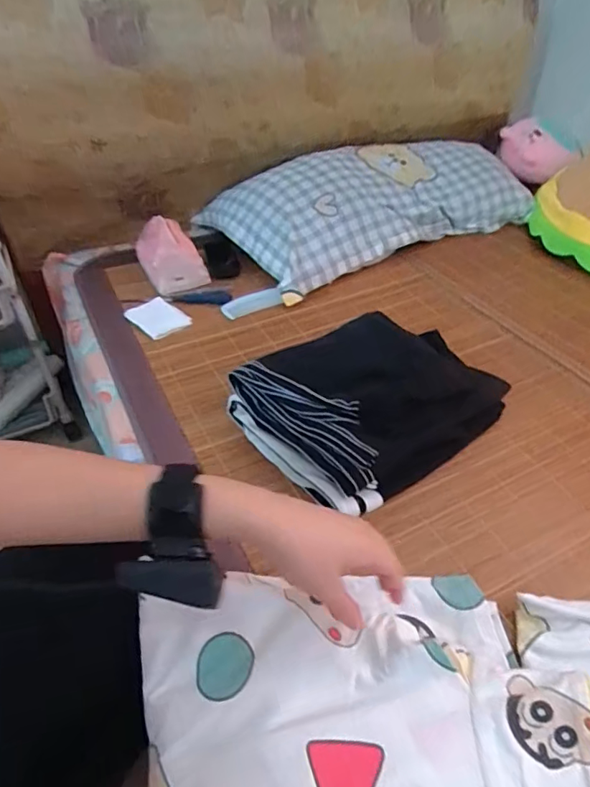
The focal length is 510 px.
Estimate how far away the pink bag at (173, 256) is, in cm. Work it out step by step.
Edge pixels: (152, 217), (193, 290)
Real span ~ 14.5 cm
Span in pixels = sqrt((193 - 152)**2 + (290 - 217)**2) = 84 px
Distance = focal length * real span / span in pixels = 510 * 14.5 / 84 = 88.0 cm
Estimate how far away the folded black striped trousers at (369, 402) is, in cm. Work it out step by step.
Edge pixels: (269, 463), (444, 341)
Real span ~ 26.4 cm
Span in pixels = sqrt((444 - 269)**2 + (463 - 341)**2) = 213 px
Distance = focal length * real span / span in pixels = 510 * 26.4 / 213 = 63.2 cm
